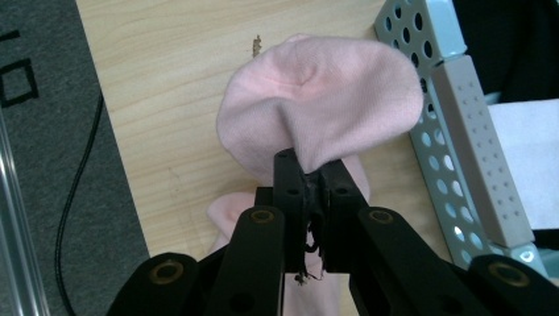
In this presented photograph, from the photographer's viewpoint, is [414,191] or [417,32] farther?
[414,191]

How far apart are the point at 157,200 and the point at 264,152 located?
0.346ft

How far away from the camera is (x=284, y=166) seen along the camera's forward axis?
3.87 inches

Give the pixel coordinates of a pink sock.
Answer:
[317, 104]

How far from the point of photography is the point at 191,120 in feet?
0.645

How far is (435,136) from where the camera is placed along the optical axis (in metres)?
0.163

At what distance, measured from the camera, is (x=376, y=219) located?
77 mm

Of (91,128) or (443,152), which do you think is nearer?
(443,152)

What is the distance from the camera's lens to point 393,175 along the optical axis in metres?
0.196

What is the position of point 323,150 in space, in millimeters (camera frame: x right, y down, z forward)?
(15, -3, 98)

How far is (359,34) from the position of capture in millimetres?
200

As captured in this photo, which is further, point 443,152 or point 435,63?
point 443,152

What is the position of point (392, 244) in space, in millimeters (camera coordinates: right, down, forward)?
(25, 19, 64)

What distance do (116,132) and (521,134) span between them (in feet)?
0.873

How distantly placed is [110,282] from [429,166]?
92.0 cm

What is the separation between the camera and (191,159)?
19.5 centimetres

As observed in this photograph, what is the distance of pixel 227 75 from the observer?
0.649 ft

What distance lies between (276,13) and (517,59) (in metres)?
0.163
